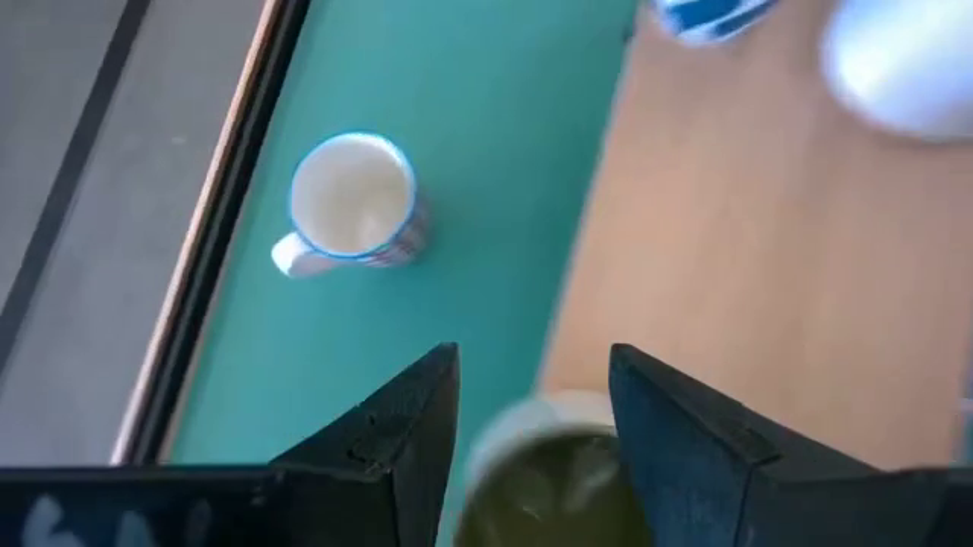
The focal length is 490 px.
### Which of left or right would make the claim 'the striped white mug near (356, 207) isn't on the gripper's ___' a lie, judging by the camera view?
left

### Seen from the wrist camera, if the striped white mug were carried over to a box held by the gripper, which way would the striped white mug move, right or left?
right

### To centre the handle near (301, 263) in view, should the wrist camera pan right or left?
left

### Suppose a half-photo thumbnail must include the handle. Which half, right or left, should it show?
left

